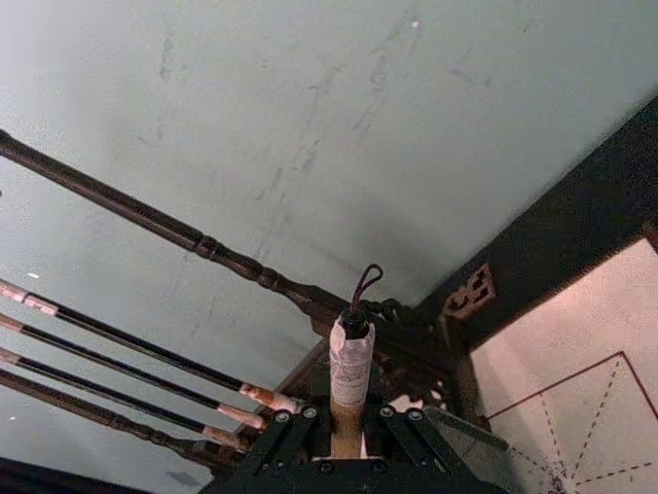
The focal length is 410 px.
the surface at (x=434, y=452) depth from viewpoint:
125 millimetres
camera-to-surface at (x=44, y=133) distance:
328 millimetres
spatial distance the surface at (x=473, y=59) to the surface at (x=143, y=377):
326 millimetres
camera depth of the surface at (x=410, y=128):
294 millimetres
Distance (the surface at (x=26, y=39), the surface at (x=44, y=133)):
73 millimetres
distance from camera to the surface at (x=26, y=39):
281 millimetres
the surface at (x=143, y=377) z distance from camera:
308 millimetres
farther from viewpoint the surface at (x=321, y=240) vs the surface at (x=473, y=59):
the surface at (x=321, y=240)
